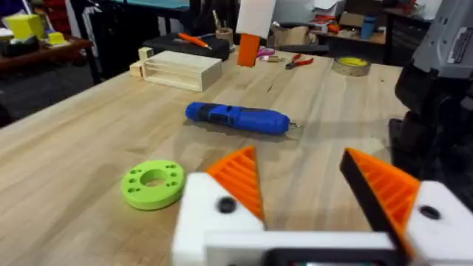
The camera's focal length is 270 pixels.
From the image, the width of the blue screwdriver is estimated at 4.5cm.
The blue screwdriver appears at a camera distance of 50.6cm.
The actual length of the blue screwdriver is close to 20.8cm.
